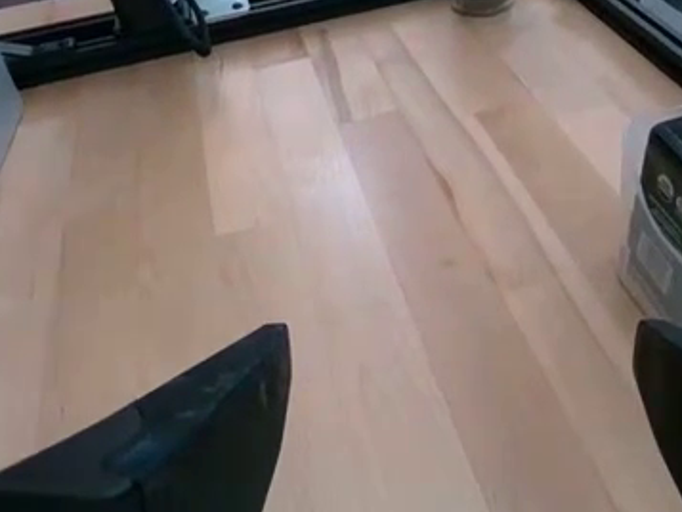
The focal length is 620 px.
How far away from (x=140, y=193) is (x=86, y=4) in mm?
317

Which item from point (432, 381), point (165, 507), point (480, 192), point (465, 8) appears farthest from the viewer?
point (465, 8)

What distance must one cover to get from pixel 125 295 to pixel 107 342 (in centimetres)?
3.4

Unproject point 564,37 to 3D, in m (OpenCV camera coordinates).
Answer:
(0.185, -0.181, 0.491)

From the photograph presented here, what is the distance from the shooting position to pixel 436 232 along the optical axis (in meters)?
0.361

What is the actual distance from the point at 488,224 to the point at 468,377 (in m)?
0.105

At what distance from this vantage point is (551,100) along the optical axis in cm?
43.3

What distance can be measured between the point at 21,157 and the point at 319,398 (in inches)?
13.08

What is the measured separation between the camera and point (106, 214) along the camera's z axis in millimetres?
425

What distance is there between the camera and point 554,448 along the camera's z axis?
0.851 feet

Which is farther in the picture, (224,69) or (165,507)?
(224,69)

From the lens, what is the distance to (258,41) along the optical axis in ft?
1.865

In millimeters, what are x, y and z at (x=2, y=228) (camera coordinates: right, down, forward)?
(-223, -19, 433)

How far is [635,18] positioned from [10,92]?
1.651 feet

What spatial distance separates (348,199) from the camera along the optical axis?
0.395 metres

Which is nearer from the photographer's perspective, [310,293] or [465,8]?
[310,293]

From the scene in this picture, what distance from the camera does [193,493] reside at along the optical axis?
6.9cm

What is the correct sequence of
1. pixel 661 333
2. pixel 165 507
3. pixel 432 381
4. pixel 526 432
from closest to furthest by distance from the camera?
pixel 165 507 < pixel 661 333 < pixel 526 432 < pixel 432 381

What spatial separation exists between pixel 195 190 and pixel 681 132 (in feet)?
0.983

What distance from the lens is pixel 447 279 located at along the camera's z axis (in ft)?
1.096

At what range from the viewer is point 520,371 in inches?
11.32

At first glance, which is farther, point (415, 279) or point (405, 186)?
point (405, 186)

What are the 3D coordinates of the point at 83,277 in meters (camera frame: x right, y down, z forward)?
(-0.152, 0.013, 0.385)
